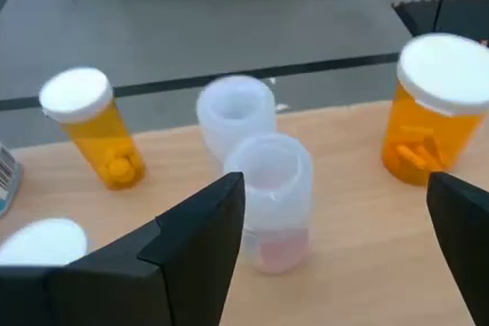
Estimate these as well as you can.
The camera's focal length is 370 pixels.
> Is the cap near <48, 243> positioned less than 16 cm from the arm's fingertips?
Yes
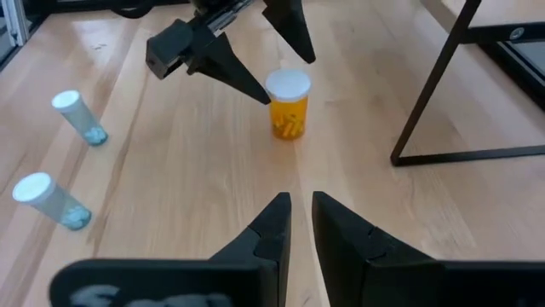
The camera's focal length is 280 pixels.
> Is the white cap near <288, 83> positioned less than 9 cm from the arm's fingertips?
No
